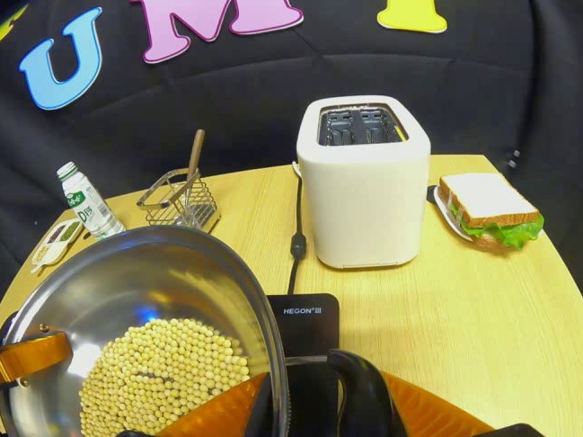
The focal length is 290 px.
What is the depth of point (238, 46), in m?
0.44
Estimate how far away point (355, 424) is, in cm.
8.8
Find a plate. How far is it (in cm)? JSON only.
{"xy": [451, 219], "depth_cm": 34.1}
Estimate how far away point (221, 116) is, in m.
0.57
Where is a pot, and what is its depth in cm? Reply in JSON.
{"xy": [139, 297], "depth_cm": 20.8}
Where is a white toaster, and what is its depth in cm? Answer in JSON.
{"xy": [364, 180], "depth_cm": 23.0}
